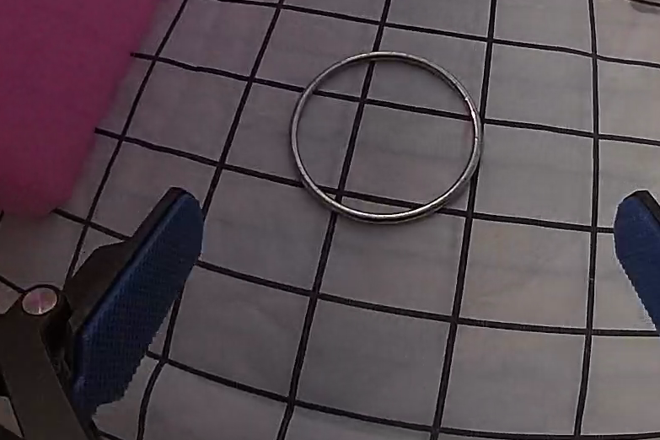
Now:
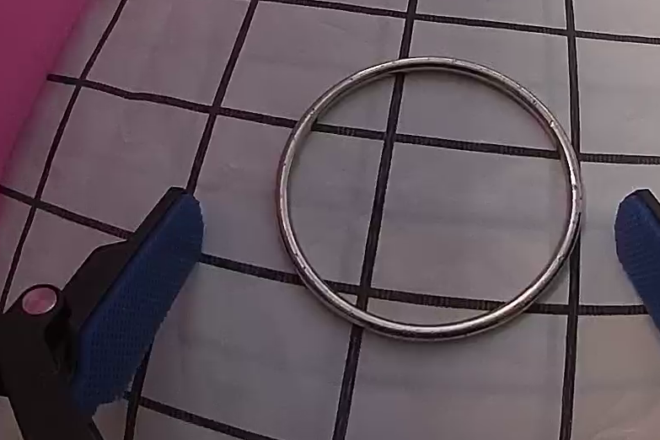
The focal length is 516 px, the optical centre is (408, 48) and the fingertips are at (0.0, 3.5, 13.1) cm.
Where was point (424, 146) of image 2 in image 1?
[383, 107]
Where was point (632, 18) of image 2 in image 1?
[538, 31]
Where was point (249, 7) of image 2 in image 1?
[274, 13]
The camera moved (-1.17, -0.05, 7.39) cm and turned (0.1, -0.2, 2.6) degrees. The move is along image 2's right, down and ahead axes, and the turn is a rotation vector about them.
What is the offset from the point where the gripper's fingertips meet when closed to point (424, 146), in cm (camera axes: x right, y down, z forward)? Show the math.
Match in image 1: (383, 107)
Lens distortion: small
Corrected for the turn = (383, 107) rotated by (-0.1, 0.2, -2.6) degrees = (388, 109)
Parallax in y = 109 - 146 = -37 px
Pixels from centre = 109 - 48 = 61 px
Depth = (focal length · move down - pixels from centre · move ahead) / parallax = (516 · (-0.05) - 61 · 7.39) / (-37) = (-25.8 - 450.79) / (-37) = -476.59 / (-37) = 12.9 cm
Right of the camera = (x - centre x) · depth / focal length = (424 - 408) · 12.9 / 516 = 0.4 cm
Down from the camera = (y - centre y) · depth / focal length = (146 - 48) · 12.9 / 516 = 2.5 cm
From the fingertips = (right, down, depth) - fingertips = (0.4, 2.5, 12.9) - (0.0, 3.5, 13.1) = (0.4, -1.0, -0.2) cm
If I closed now, would that point be between the fingertips? yes
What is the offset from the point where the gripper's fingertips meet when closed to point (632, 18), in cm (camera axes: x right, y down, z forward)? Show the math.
Match in image 1: (538, 31)
Lens distortion: too large to triangulate
Depth ≈ 14.7 cm
Right of the camera ≈ 6.8 cm
Down from the camera ≈ -0.9 cm
From the fingertips = (right, down, depth) - fingertips = (6.8, -0.9, 14.7) - (0.0, 3.5, 13.1) = (6.8, -4.4, 1.6) cm
If I closed now, would that point be between the fingertips? no
